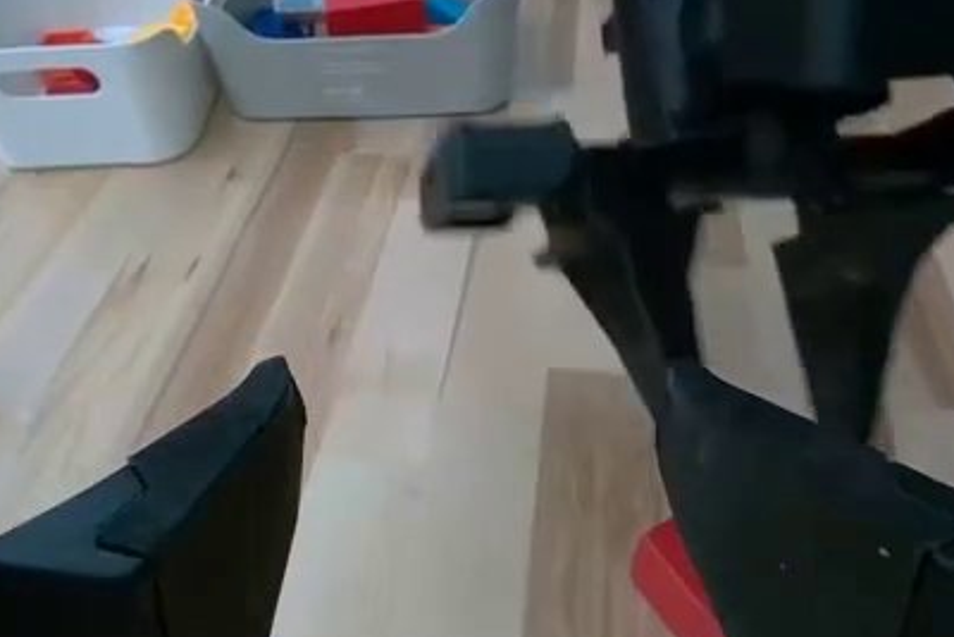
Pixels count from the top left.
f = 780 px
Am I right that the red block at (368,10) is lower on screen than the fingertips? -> no
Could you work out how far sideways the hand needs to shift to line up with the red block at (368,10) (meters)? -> 0.034 left
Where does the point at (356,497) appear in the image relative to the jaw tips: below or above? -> below
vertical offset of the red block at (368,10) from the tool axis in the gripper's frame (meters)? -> 0.043 up
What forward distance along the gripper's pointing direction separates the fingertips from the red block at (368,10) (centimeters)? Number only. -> 38.9
